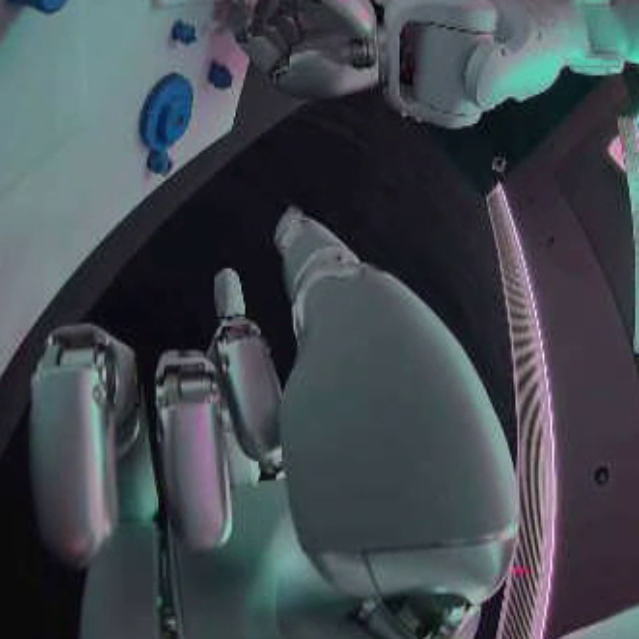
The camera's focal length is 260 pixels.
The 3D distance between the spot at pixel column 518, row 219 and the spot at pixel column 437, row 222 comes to 94.5 cm.
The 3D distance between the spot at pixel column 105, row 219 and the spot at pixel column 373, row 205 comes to 109.9 cm.
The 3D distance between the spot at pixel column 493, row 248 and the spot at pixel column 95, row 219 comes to 220.1 cm.
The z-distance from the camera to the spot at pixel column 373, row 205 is 112.8 cm.
